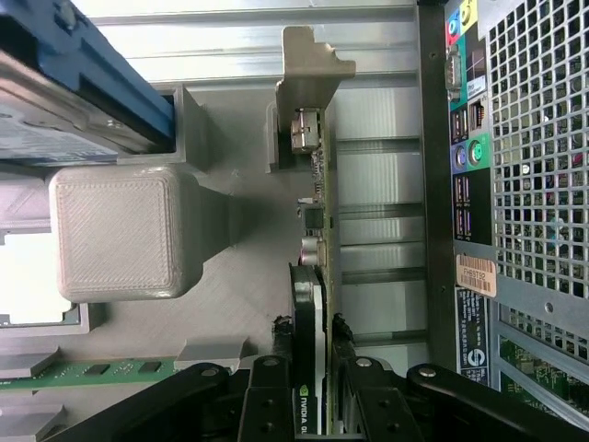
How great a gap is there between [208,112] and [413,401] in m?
0.187

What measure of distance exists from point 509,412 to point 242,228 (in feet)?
0.538

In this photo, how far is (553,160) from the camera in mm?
133

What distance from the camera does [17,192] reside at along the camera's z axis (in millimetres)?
210

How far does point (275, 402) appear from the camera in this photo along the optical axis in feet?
0.272

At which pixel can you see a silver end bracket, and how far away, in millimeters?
[312,60], 96 millimeters

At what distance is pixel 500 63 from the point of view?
0.527 feet

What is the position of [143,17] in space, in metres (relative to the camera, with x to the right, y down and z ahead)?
(-0.091, -0.126, 0.217)

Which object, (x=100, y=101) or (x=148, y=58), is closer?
(x=100, y=101)

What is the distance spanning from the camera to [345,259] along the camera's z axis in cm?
22.7

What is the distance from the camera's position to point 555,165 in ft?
0.431

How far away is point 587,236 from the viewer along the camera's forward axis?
11.9 centimetres

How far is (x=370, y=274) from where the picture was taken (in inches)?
8.95

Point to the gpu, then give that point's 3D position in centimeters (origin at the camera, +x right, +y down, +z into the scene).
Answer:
[317, 212], at (1.0, -0.5, 14.6)

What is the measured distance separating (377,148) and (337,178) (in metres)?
0.031

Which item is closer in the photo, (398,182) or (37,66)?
(37,66)

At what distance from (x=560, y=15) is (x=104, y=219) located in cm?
16.1

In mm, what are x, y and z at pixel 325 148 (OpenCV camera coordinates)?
(12, -30, 140)

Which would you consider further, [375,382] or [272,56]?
[272,56]
